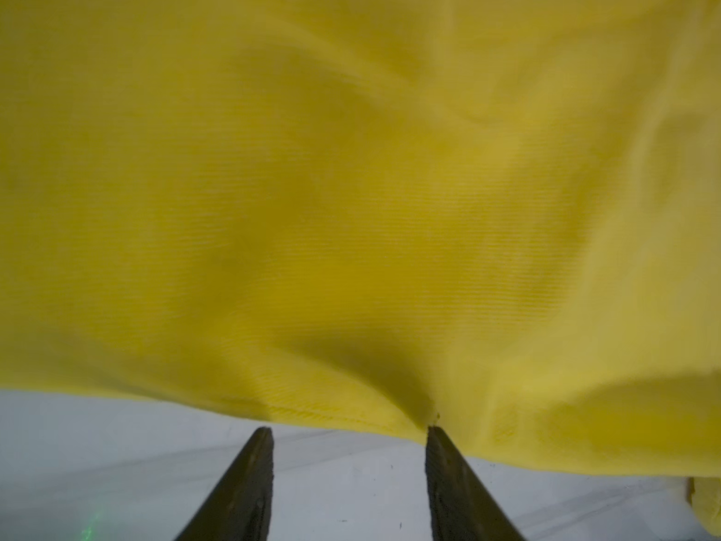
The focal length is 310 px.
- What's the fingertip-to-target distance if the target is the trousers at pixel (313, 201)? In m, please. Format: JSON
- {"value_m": 0.067}
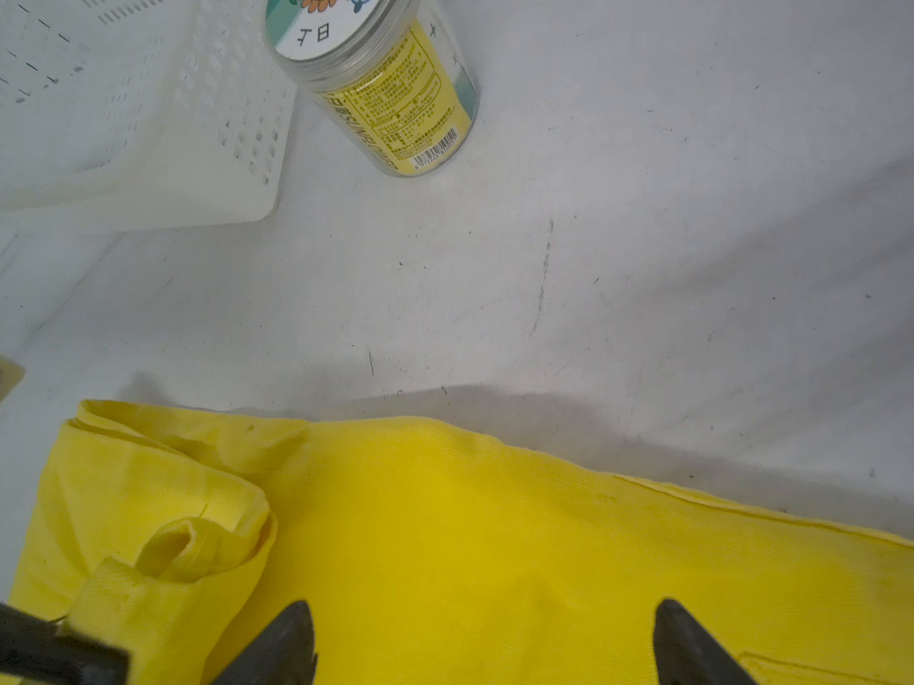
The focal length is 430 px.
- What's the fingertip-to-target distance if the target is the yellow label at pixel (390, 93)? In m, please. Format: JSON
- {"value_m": 0.220}
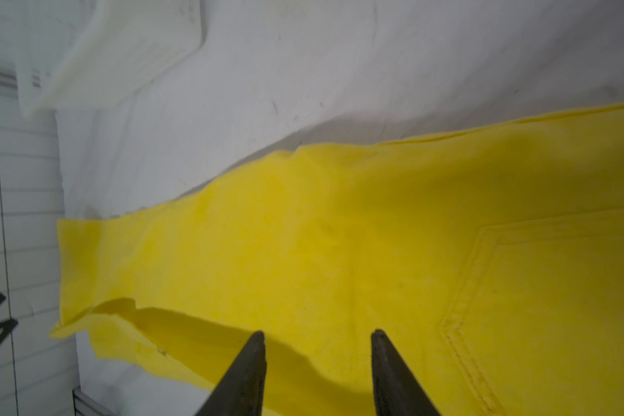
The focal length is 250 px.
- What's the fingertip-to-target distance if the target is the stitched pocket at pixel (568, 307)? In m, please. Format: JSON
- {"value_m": 0.130}
